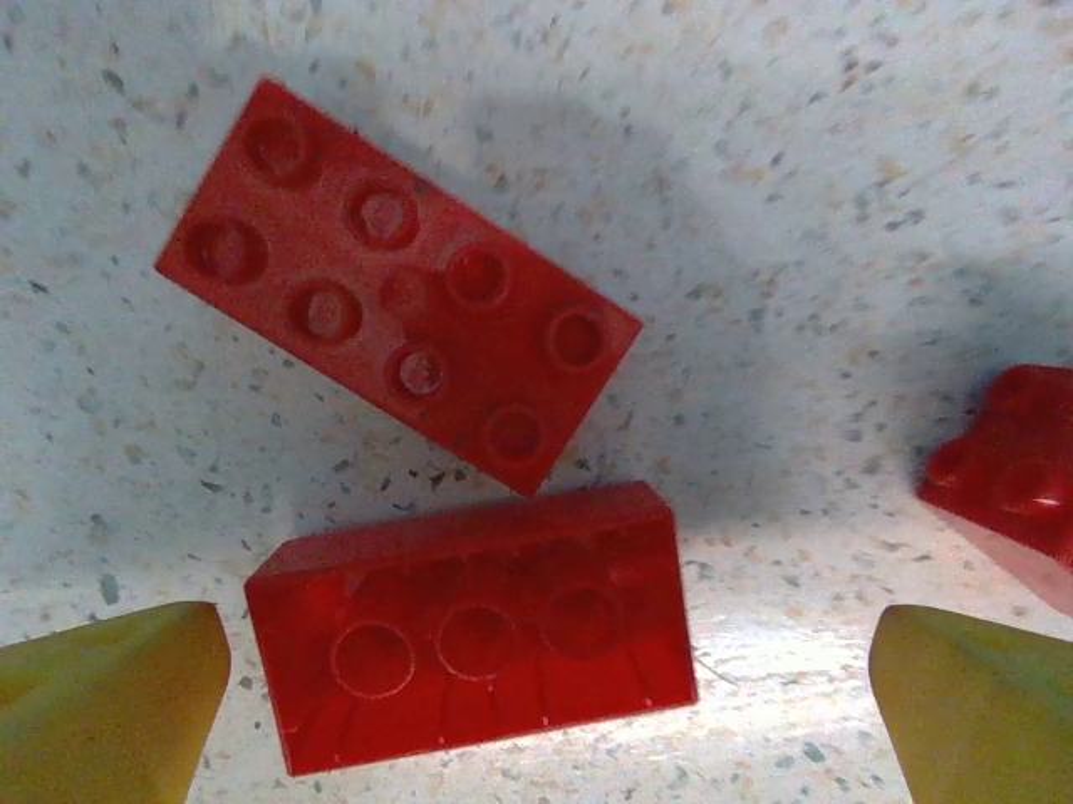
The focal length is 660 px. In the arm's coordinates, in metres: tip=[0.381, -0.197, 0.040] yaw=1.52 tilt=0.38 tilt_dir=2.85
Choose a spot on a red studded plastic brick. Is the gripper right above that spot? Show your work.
Red studded plastic brick: at (505, 620)
Going straight down, the gripper lands at: (542, 623)
Offset right in the image: about -0.005 m
Offset up in the image: about 0.001 m
Image right, in the arm's axes = (cos(yaw), sin(yaw)) = (cos(1.52), sin(1.52)) = (0.051, 0.999)
Image up, in the arm's axes = (-sin(yaw), cos(yaw)) = (-0.999, 0.051)
Move = offset right * image right + offset up * image up = -0.005 * (0.051, 0.999) + 0.001 * (-0.999, 0.051) = (-0.001, -0.005) m
Target = tip + move = (0.381, -0.197) + (-0.001, -0.005) = (0.380, -0.202) m
Distance to move = sqrt((-0.001)^2 + (-0.005)^2) = 0.005 m
Lined up (within 0.02 m)? 0.005 < 0.02, so yes
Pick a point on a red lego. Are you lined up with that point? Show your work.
Red lego: at (1003, 476)
Going straight down, the gripper lands at: (542, 623)
Offset right in the image: about 0.072 m
Offset up in the image: about 0.022 m
Image right, in the arm's axes = (cos(yaw), sin(yaw)) = (cos(1.52), sin(1.52)) = (0.051, 0.999)
Image up, in the arm's axes = (-sin(yaw), cos(yaw)) = (-0.999, 0.051)
Move = offset right * image right + offset up * image up = 0.072 * (0.051, 0.999) + 0.022 * (-0.999, 0.051) = (-0.018, 0.073) m
Target = tip + move = (0.381, -0.197) + (-0.018, 0.073) = (0.363, -0.124) m
Distance to move = sqrt((-0.018)^2 + 0.073^2) = 0.075 m
Lined up (within 0.02 m)? 0.075 >= 0.02, so no
